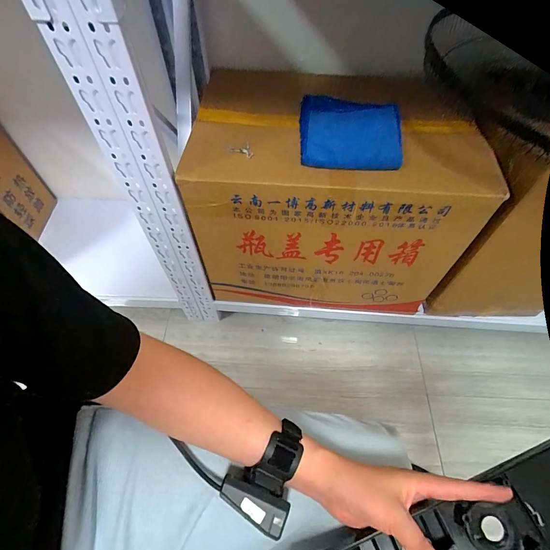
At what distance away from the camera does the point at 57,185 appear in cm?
120.4

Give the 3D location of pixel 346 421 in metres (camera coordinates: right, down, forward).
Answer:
(0.091, 0.186, 0.411)

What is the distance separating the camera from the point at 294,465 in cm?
31.9

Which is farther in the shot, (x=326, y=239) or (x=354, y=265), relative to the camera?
(x=354, y=265)

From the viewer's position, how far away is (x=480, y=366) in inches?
39.46

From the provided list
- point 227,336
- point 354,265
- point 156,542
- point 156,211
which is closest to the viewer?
point 156,542

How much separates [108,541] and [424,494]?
313 mm

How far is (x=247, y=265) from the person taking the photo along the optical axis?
78.4cm

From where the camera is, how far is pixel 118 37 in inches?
15.63

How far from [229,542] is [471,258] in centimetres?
68.0

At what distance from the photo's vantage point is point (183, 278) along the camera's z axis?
2.835 ft

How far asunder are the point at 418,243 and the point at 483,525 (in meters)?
0.472

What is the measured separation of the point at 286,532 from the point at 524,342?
1.047 meters

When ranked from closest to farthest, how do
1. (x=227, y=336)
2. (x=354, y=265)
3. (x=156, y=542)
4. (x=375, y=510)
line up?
(x=375, y=510), (x=156, y=542), (x=354, y=265), (x=227, y=336)

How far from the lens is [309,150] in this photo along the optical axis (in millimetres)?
576

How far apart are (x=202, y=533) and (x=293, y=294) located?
0.592 m

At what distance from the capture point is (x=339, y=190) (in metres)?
0.562

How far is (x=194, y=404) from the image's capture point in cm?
31.1

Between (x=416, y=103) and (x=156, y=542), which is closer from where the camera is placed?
(x=156, y=542)

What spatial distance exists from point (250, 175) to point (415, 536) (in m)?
0.524

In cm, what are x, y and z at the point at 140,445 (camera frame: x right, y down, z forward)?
(-14.8, 18.8, 35.6)

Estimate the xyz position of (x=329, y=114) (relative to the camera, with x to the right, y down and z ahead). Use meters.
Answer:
(0.107, -0.314, 0.633)

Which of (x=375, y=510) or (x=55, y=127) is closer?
(x=375, y=510)
